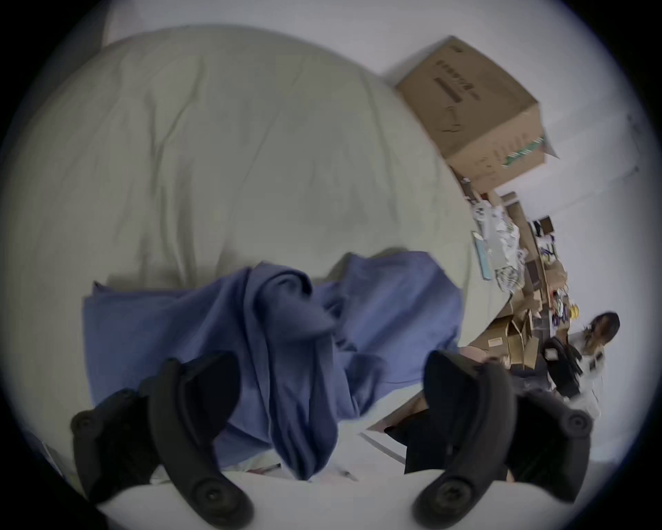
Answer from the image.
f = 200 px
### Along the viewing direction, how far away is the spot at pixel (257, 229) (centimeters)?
16.9 cm

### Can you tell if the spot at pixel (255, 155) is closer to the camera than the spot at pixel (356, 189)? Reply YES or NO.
YES

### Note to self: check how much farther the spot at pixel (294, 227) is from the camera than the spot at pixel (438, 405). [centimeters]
12.4 cm

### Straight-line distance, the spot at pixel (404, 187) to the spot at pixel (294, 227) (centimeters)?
25.0 cm

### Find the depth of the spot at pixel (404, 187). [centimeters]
33.3 cm

